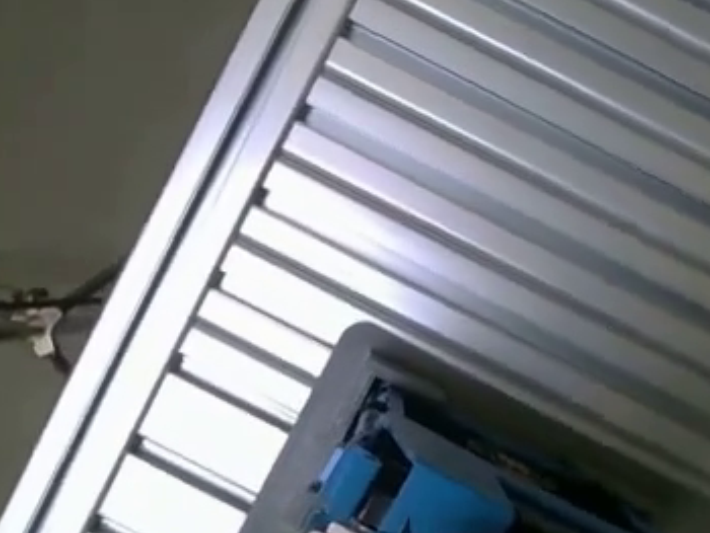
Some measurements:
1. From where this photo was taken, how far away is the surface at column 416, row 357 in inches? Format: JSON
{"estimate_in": 13.1}
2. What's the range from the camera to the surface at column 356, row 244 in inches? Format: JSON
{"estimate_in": 13.5}
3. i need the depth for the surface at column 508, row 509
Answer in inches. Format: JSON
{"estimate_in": 7.2}
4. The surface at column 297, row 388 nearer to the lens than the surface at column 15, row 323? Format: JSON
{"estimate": true}
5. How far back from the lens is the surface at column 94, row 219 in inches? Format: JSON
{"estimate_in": 42.6}
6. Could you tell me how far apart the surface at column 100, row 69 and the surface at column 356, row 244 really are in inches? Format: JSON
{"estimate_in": 33.9}
